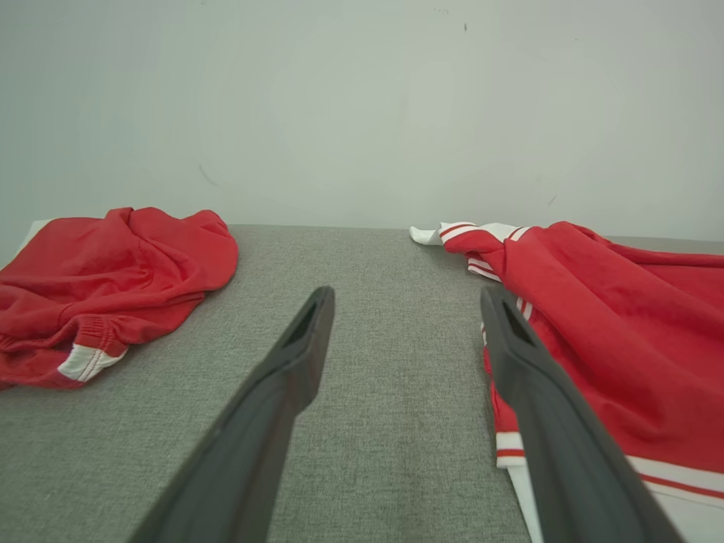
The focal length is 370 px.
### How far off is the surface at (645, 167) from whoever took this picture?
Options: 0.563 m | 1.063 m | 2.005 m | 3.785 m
0.563 m

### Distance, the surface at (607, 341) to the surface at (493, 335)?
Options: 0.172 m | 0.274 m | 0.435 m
0.172 m

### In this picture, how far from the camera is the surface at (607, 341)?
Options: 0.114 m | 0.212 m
0.212 m

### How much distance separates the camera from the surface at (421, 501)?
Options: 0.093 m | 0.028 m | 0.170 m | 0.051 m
0.170 m

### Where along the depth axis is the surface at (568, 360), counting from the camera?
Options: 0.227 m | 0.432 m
0.227 m

